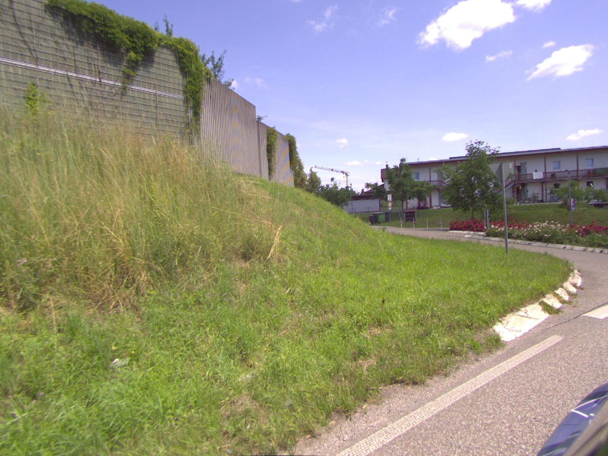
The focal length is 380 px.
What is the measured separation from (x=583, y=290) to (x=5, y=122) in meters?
11.2

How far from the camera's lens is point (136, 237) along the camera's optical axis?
4.47 m

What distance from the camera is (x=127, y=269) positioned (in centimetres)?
438

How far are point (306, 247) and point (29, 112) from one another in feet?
17.4

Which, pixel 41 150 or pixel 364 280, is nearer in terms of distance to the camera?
pixel 41 150

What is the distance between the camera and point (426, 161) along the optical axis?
182 feet

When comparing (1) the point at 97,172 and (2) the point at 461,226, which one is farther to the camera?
(2) the point at 461,226

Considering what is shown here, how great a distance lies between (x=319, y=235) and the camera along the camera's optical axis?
8.94m

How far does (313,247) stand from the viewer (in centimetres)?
785

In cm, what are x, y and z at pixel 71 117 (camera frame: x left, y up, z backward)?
(395, 179, -614)

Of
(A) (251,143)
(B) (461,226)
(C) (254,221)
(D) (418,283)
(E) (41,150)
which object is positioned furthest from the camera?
(B) (461,226)

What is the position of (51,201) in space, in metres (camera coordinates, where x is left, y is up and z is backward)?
(3.01, 0.31, -4.32)

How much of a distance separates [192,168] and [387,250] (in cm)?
553

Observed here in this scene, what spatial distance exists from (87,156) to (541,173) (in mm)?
58300

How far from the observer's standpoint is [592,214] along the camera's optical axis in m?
30.1

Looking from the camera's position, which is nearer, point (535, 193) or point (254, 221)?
point (254, 221)

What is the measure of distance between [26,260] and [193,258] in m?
1.89

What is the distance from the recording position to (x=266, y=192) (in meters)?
10.3

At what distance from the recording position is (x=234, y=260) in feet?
19.2

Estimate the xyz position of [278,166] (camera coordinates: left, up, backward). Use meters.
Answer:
(1.23, 2.85, -18.01)

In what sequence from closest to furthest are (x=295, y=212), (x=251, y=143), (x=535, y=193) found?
(x=295, y=212), (x=251, y=143), (x=535, y=193)

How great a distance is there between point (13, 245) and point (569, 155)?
207 feet

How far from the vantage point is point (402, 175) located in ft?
150
